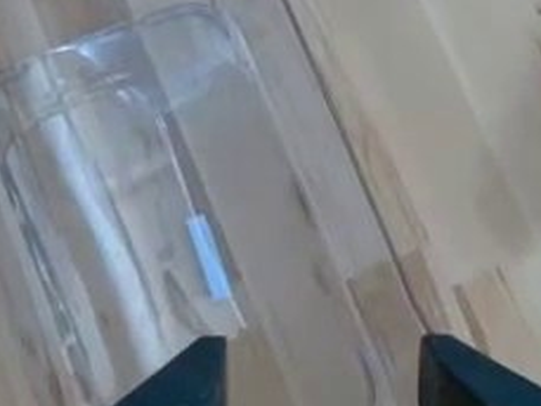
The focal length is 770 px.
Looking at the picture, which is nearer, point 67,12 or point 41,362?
point 41,362

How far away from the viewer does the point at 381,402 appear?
0.348 metres

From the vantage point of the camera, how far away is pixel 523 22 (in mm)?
385

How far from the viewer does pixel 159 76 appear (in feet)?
1.239

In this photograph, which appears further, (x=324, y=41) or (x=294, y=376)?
(x=324, y=41)

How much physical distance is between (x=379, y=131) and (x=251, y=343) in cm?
11.9

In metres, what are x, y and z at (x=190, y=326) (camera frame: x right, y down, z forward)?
(-0.037, 0.058, 0.354)

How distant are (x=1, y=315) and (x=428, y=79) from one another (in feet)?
0.767

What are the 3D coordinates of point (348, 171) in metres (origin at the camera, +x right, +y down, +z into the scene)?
(0.037, -0.015, 0.370)

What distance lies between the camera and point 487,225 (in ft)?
1.198

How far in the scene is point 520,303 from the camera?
358mm

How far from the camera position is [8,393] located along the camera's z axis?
13.66 inches

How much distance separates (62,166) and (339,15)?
0.155 metres

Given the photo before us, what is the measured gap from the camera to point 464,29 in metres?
0.384

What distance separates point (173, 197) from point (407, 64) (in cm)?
13.1

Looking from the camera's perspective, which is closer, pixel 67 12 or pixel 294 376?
pixel 294 376

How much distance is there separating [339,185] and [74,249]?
0.129 metres

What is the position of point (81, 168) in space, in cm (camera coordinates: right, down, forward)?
(-9.1, -1.6, 36.8)

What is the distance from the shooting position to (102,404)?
13.65 inches

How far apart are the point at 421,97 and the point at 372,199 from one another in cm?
5.6

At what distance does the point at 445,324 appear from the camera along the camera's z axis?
356 millimetres
